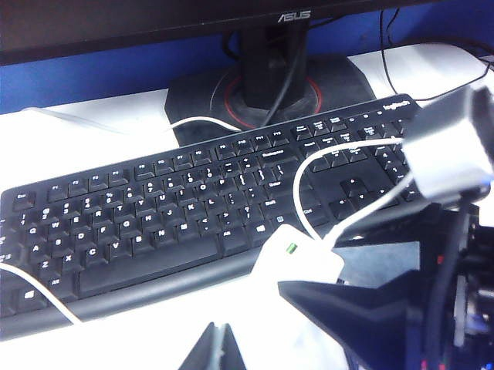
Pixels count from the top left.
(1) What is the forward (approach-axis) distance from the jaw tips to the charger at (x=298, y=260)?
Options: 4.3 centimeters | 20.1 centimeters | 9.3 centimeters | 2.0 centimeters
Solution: 9.3 centimeters
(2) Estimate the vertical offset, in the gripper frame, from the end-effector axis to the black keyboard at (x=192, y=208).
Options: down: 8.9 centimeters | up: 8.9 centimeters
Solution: down: 8.9 centimeters
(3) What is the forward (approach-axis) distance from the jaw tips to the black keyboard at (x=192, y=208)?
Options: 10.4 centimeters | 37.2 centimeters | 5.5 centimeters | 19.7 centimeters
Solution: 19.7 centimeters
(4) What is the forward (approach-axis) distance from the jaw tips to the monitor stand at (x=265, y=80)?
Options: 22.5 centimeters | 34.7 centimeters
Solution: 34.7 centimeters
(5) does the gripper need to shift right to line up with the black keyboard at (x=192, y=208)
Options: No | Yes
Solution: No
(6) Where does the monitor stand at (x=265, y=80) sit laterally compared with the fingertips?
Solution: Right: 2.0 centimeters
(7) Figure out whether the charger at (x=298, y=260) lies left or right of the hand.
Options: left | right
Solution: right
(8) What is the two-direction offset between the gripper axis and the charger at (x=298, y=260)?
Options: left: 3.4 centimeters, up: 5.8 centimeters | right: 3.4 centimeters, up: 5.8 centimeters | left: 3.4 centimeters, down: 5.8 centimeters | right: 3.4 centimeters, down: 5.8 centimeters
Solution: right: 3.4 centimeters, down: 5.8 centimeters
